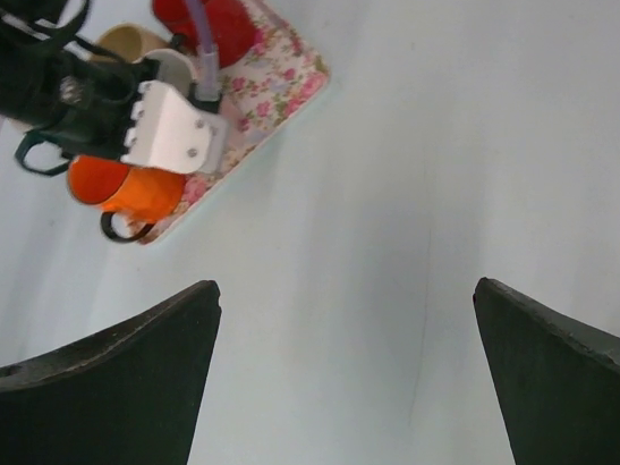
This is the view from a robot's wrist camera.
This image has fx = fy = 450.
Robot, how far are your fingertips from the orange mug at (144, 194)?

38.1 cm

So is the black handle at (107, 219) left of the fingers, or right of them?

Left

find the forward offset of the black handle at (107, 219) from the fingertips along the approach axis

21.4 cm

